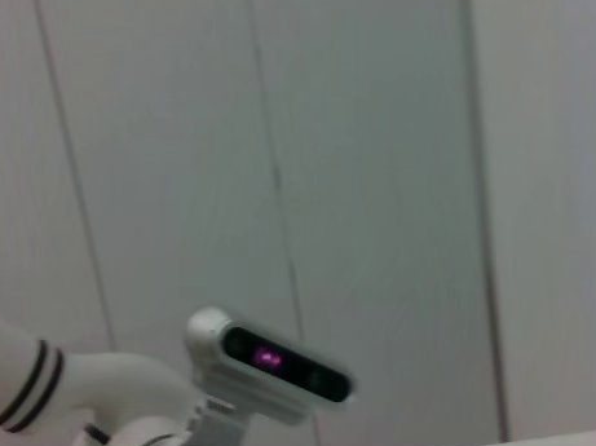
### Verify: the spot at pixel [225, 146] has smaller depth from the camera than the spot at pixel [569, 335].
no

### In the actual world, the spot at pixel [251, 160] is how far from the spot at pixel [198, 225]?
The distance is about 0.16 metres.

### Compute the depth of the spot at pixel [290, 95] in camera coordinates.
That's 1.39 metres.

### Compute the depth of the spot at pixel [251, 160] in camera coordinates.
I'd say 1.42 metres.

### Give me the range from the camera to the spot at pixel [370, 228].
That's 1.42 metres.

### How far are the spot at pixel [569, 335] and the spot at pixel [290, 95] from each other?
I get 0.64 metres.

